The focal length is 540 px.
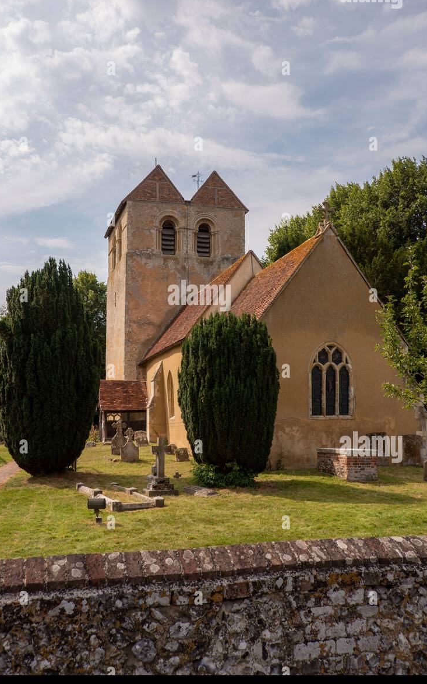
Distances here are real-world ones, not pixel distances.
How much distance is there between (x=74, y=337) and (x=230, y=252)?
752 inches

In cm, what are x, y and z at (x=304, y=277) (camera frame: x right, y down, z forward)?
(309, -221, 1835)

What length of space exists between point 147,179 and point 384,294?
15.7 m

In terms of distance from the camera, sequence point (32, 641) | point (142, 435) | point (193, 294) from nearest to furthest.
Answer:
point (32, 641), point (142, 435), point (193, 294)

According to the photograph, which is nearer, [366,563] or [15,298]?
[366,563]

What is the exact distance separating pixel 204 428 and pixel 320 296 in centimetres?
664

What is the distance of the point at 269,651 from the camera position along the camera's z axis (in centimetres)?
464

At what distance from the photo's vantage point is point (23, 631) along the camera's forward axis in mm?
4093

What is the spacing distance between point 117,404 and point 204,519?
19439 mm

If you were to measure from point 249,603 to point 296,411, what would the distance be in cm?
1347

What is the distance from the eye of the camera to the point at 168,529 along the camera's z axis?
31.0 feet

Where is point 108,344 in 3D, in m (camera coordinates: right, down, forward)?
(-7.40, 0.19, 37.66)

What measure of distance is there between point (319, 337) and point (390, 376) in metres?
3.08

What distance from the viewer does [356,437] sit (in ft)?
60.9

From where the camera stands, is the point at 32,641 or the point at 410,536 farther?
the point at 410,536

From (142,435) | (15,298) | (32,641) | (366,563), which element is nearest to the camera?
(32,641)

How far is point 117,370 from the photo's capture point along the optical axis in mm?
33652

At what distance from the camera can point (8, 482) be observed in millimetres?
15639

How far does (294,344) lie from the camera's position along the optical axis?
59.2ft

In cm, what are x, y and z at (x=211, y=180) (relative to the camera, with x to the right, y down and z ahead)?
(-15, -1035, 3423)

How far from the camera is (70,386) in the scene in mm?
15924

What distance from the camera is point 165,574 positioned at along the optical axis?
14.6ft

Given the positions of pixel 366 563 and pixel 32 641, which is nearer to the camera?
pixel 32 641
